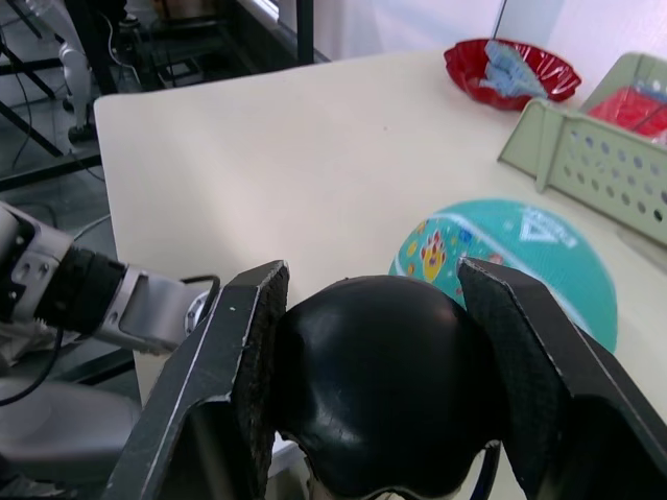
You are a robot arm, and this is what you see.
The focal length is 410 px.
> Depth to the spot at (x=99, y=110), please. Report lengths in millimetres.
Roughly 670 millimetres from the viewpoint.
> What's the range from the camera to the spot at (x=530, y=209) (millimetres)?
Estimated at 298 millimetres.
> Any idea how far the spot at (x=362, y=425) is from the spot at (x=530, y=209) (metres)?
~0.276 metres
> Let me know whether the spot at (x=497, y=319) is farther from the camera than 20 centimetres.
No
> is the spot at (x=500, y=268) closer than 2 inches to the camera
No
